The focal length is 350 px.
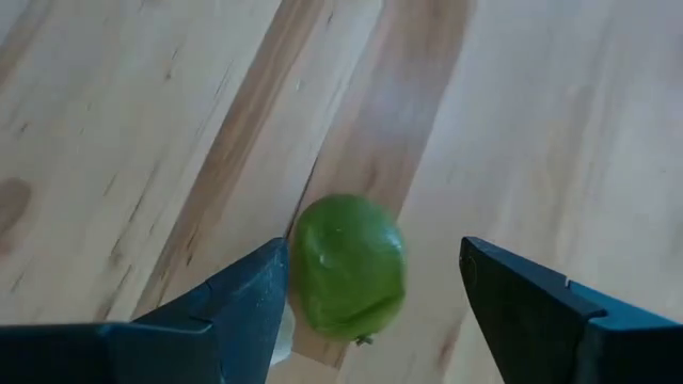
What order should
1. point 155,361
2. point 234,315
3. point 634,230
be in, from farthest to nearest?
1. point 634,230
2. point 234,315
3. point 155,361

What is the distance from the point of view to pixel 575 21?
0.572ft

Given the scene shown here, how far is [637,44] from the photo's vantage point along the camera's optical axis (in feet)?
0.579

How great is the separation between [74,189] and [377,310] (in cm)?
13.2

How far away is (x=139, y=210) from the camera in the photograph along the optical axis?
5.64 inches

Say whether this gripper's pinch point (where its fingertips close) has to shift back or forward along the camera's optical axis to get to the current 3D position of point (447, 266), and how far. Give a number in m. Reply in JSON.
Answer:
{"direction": "forward", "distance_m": 0.045}

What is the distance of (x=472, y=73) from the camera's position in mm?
165

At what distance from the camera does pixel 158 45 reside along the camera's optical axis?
15.2 centimetres

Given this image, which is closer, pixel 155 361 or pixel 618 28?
pixel 155 361

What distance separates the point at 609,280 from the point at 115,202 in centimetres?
22.3

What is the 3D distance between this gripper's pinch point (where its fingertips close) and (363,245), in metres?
0.008

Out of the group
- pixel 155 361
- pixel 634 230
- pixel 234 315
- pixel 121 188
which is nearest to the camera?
pixel 155 361

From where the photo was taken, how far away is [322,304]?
11.3 cm

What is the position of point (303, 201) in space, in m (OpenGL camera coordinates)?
(-0.020, -0.003, -0.150)

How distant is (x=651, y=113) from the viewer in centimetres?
17.3

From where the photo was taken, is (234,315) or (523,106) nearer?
(234,315)

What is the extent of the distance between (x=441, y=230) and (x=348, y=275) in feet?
0.197

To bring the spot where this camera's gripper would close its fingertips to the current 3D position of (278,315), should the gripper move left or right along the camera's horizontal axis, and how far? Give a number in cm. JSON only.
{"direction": "left", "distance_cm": 2.9}

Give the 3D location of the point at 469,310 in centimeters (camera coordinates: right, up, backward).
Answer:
(5.3, -5.2, -15.3)

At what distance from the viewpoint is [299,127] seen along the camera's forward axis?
15.4 cm

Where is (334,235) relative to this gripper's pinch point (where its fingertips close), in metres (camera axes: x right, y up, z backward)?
(-0.015, 0.004, -0.008)

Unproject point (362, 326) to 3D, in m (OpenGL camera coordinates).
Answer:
(0.004, -0.044, -0.113)

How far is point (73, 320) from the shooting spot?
5.37 inches

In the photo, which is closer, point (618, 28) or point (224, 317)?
point (224, 317)

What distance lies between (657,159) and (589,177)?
39 mm
